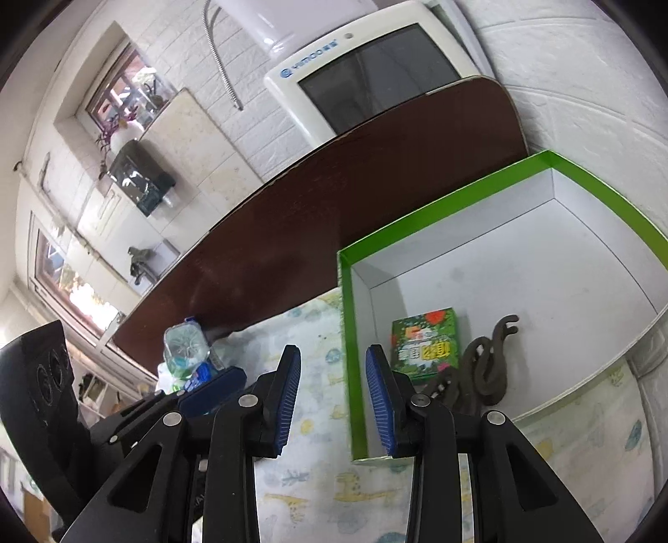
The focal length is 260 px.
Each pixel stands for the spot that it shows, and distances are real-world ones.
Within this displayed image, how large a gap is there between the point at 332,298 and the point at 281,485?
21.7 centimetres

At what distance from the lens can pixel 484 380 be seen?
135 mm

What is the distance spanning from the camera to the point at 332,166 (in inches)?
8.52

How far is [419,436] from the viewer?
0.062 metres

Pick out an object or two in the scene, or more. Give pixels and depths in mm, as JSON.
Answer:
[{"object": "green carton", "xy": [426, 342], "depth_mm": 194}, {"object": "green box", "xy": [348, 359], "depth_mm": 175}]

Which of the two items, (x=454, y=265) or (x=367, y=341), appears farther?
(x=454, y=265)

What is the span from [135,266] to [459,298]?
1.084m

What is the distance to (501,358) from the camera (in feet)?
0.451

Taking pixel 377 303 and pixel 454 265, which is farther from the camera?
pixel 377 303

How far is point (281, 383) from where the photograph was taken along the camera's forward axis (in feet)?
0.276

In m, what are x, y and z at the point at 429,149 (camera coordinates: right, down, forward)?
(0.089, -0.125, 0.201)

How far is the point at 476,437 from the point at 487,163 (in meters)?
0.247

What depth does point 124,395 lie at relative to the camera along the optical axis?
5.106ft

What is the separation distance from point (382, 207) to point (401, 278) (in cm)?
8.3

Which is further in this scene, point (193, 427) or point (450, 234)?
point (450, 234)

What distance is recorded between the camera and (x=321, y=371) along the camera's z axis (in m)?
0.265

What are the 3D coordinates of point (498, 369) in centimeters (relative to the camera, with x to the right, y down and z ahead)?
(10.7, 5.4, 13.4)

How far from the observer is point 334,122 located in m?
0.226
